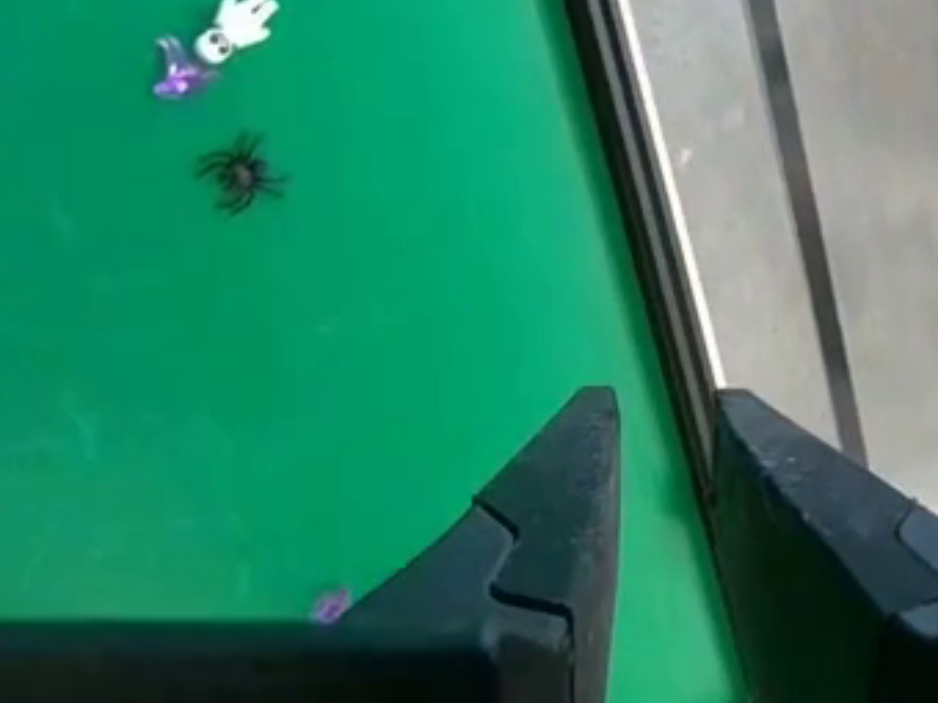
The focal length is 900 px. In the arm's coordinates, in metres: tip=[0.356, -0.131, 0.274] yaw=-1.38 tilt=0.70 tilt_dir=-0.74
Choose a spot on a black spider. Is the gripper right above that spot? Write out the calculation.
Black spider: at (233, 166)
Spot straight below the gripper: (218, 354)
Gap right in the picture ≈ 0.004 m
Gap up in the picture ≈ 0.073 m
Picture right, in the arm's axes = (cos(yaw), sin(yaw)) = (cos(-1.38), sin(-1.38)) = (0.190, -0.982)
Picture up, in the arm's axes = (-sin(yaw), cos(yaw)) = (0.982, 0.190)
Move = gap right · picture right + gap up · picture up = 0.004 · (0.190, -0.982) + 0.073 · (0.982, 0.190) = (0.072, 0.010) m
New position = tip + move = (0.356, -0.131) + (0.072, 0.010) = (0.428, -0.121) m
Length of the move = √(0.072² + 0.010²) = 0.073 m
Lined up (within 0.02 m)? 0.073 ≥ 0.02, so no
